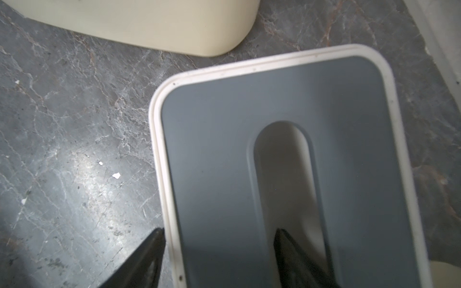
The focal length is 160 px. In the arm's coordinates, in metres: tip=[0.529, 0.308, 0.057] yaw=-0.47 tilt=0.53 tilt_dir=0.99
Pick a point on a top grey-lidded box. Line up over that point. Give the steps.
Top grey-lidded box: pixel (327, 89)
Where the gripper would land: (223, 236)
Error right in the image ≈ 0.051 m
Error up in the image ≈ 0.075 m
Image right, in the arm's axes = (cos(yaw), sin(yaw)) = (cos(-0.47), sin(-0.47)) = (0.892, -0.453)
Image up, in the arm's axes = (-sin(yaw), cos(yaw)) = (0.453, 0.892)
Move = error right * image right + error up * image up = 0.051 * (0.892, -0.453) + 0.075 * (0.453, 0.892) = (0.079, 0.044) m
New position = tip + move = (0.529, 0.308) + (0.079, 0.044) = (0.608, 0.352) m
Distance to move = sqrt(0.079^2 + 0.044^2) = 0.090 m
Lined up to begin with (within 0.02 m)? 0.090 >= 0.02, so no
